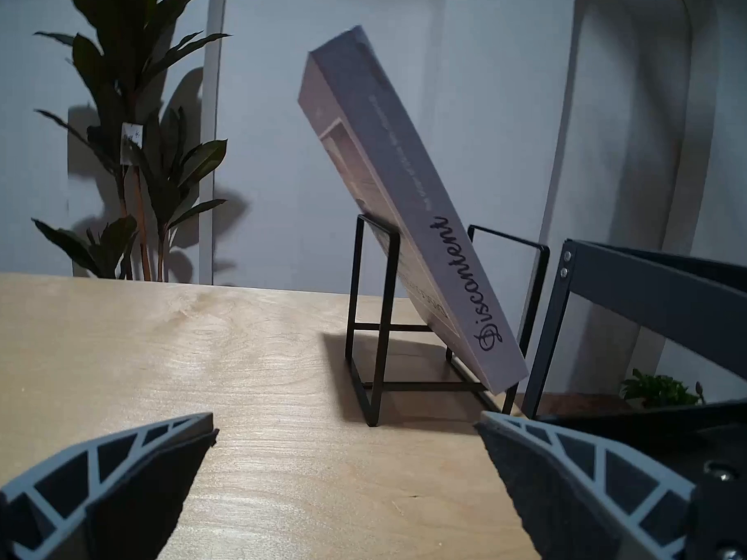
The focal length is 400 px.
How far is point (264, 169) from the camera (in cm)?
155.2
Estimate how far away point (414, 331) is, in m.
0.46
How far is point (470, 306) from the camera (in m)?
0.25
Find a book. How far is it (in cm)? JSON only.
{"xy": [360, 121], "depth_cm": 20.4}
